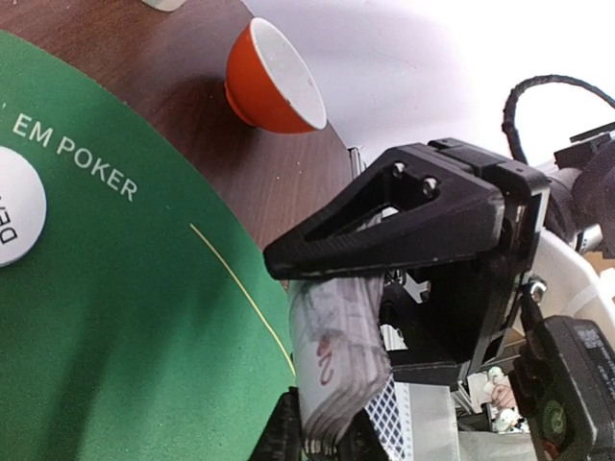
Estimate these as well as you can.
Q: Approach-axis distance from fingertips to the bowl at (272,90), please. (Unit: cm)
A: 17.8
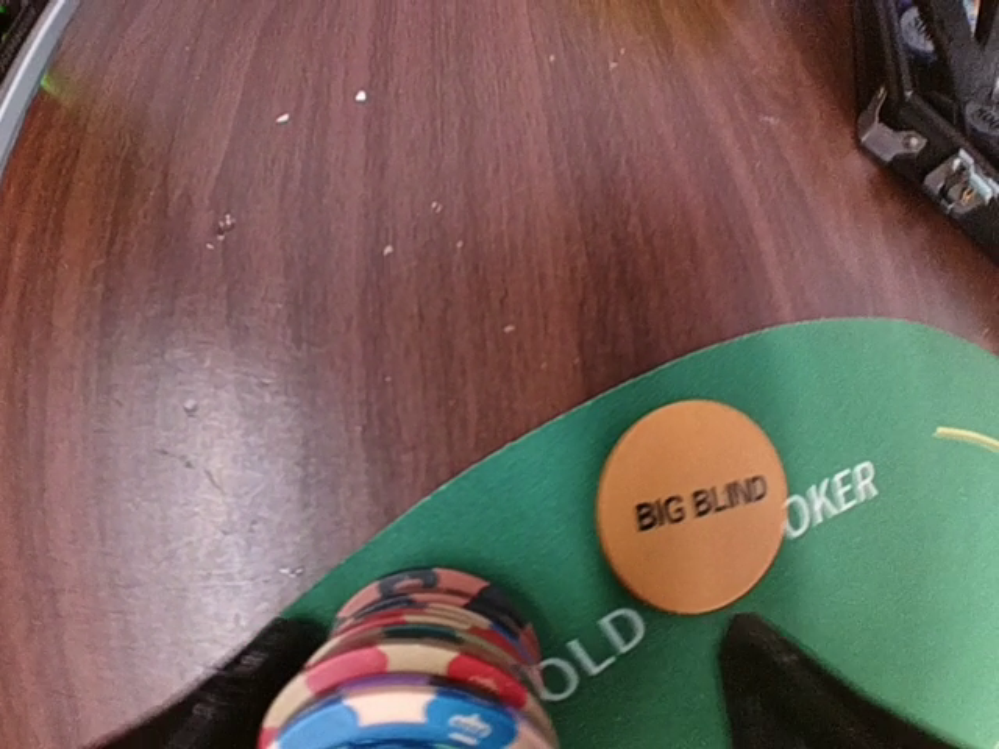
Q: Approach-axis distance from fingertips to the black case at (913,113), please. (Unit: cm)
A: 9.6
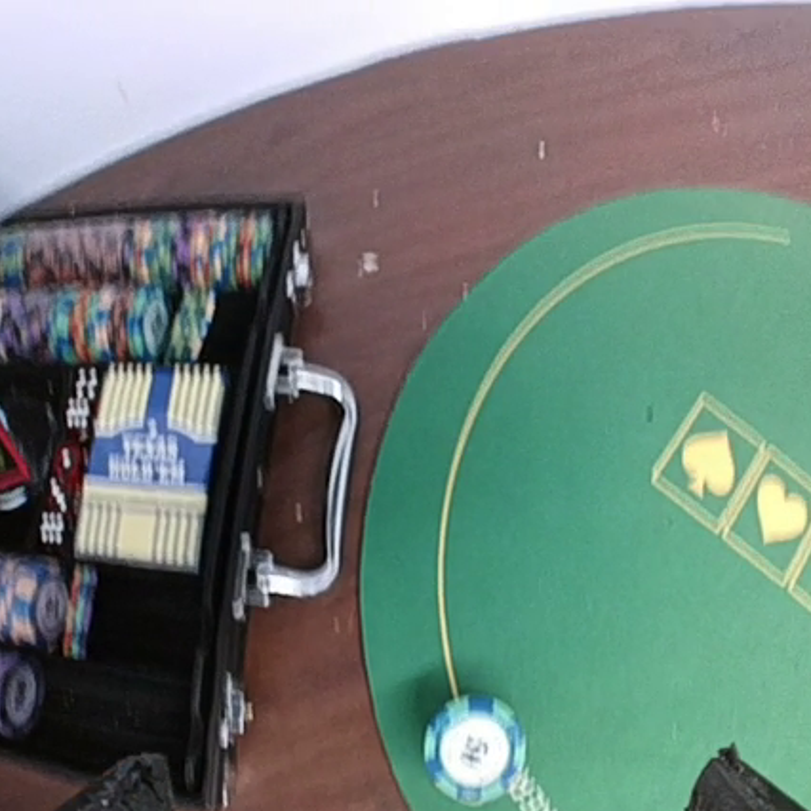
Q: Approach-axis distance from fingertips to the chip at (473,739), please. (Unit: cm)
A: 10.8
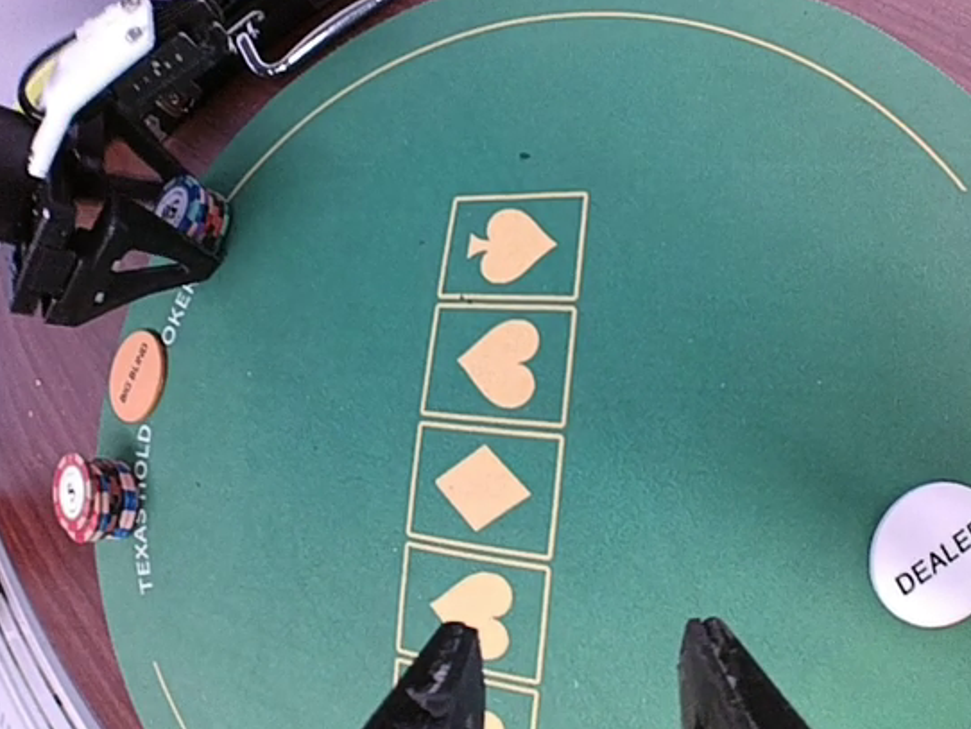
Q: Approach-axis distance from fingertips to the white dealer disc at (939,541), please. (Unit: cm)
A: 5.7
